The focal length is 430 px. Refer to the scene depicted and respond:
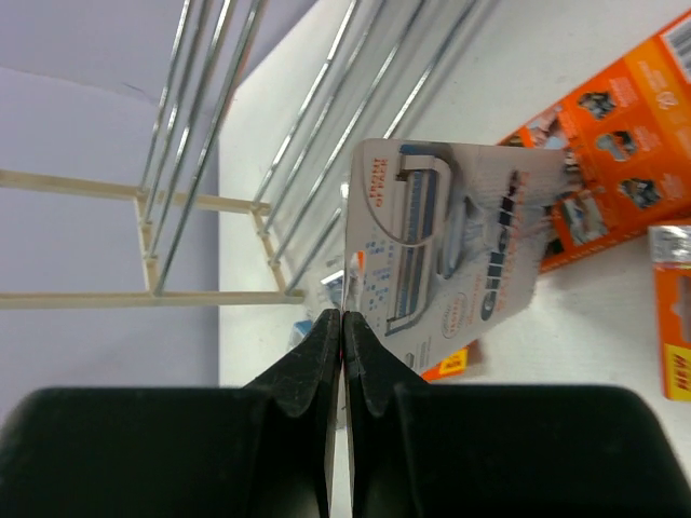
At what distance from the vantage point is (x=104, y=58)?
0.702m

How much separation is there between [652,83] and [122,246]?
0.800 m

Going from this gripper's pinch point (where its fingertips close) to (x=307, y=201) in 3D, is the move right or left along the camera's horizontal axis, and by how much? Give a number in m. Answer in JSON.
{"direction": "left", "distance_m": 0.044}

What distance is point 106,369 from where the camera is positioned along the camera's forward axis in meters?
0.740

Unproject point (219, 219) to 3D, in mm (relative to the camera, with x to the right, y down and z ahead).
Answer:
(-247, -76, 849)

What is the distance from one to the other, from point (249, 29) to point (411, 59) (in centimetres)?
19.9

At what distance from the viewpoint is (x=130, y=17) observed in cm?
61.2

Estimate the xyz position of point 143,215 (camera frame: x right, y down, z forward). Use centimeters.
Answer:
(-25.4, -5.4, 53.7)

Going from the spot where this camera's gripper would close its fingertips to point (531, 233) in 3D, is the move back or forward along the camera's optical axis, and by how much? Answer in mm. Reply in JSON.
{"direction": "forward", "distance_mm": 94}

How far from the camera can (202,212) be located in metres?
0.880

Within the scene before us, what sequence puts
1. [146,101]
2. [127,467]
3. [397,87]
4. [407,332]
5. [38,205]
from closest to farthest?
[127,467], [407,332], [397,87], [38,205], [146,101]

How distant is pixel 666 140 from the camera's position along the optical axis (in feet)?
0.745

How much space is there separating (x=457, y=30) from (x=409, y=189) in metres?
0.298

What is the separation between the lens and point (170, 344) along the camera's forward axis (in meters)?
0.809

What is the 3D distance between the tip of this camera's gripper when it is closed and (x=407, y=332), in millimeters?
38

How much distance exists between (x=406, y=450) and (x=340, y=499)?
1.722 ft

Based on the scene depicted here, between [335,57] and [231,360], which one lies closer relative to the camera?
[335,57]

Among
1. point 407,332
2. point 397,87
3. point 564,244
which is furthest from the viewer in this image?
point 397,87

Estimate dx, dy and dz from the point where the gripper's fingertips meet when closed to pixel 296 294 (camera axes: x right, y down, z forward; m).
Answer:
(-0.059, 0.029, 0.414)

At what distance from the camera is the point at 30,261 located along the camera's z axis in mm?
693

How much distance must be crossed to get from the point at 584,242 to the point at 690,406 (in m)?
0.105

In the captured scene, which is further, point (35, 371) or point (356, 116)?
point (35, 371)

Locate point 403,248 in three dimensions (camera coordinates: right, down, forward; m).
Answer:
(0.022, -0.003, 0.156)

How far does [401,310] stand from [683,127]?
0.189m

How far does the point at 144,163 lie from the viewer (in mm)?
819

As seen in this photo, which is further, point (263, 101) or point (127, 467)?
point (263, 101)

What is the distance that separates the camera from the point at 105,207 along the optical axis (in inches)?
30.27
